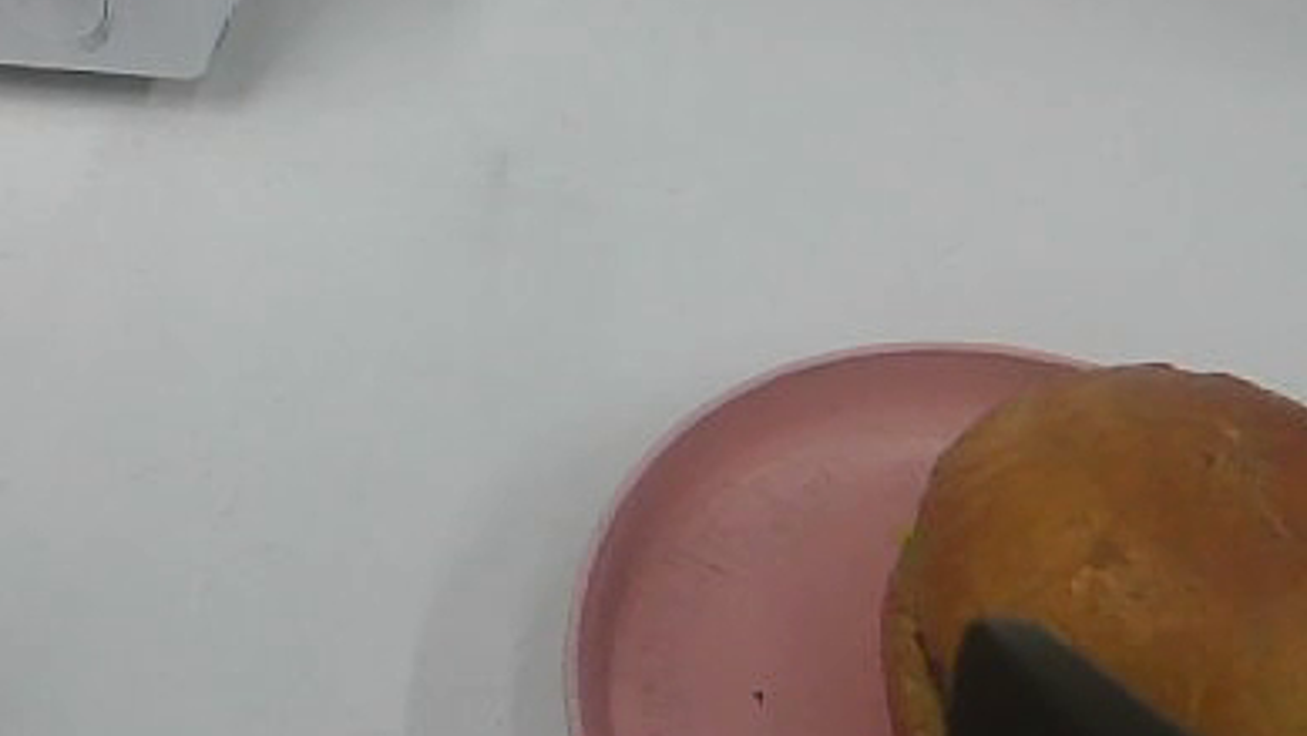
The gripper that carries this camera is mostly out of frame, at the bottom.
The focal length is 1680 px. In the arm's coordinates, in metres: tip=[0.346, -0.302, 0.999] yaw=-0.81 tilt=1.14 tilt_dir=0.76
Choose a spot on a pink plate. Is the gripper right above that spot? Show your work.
Pink plate: pixel (750, 690)
Where the gripper would land: below the image
Offset right in the image ~ 0.072 m
Offset up in the image ~ 0.145 m
Image right, in the arm's axes = (cos(yaw), sin(yaw)) = (cos(-0.81), sin(-0.81)) = (0.689, -0.724)
Image up, in the arm's axes = (-sin(yaw), cos(yaw)) = (0.724, 0.689)
Move = offset right * image right + offset up * image up = 0.072 * (0.689, -0.724) + 0.145 * (0.724, 0.689) = (0.155, 0.048) m
New position = tip + move = (0.346, -0.302) + (0.155, 0.048) = (0.501, -0.254) m
Length of the move = sqrt(0.155**2 + 0.048**2) = 0.162 m
Lined up (within 0.02 m)? 0.162 >= 0.02, so no
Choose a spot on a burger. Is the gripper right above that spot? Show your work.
Burger: pixel (1184, 596)
Where the gripper would land: below the image
Offset right in the image ~ 0.130 m
Offset up in the image ~ 0.107 m
Image right, in the arm's axes = (cos(yaw), sin(yaw)) = (cos(-0.81), sin(-0.81)) = (0.689, -0.724)
Image up, in the arm's axes = (-sin(yaw), cos(yaw)) = (0.724, 0.689)
Move = offset right * image right + offset up * image up = 0.130 * (0.689, -0.724) + 0.107 * (0.724, 0.689) = (0.167, -0.020) m
New position = tip + move = (0.346, -0.302) + (0.167, -0.020) = (0.513, -0.322) m
Length of the move = sqrt(0.167**2 + (-0.020)**2) = 0.168 m
Lined up (within 0.02 m)? 0.168 >= 0.02, so no
